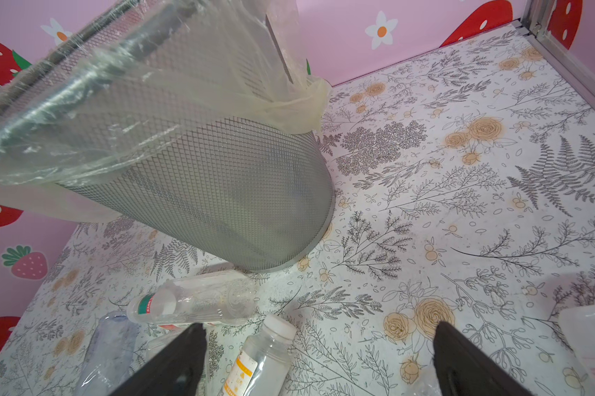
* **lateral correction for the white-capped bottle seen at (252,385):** Left
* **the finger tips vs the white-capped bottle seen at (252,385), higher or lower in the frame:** Higher
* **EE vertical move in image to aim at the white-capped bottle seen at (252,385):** Down
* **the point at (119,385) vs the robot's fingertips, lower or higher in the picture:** Lower
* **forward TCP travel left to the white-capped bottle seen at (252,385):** 7.5 cm
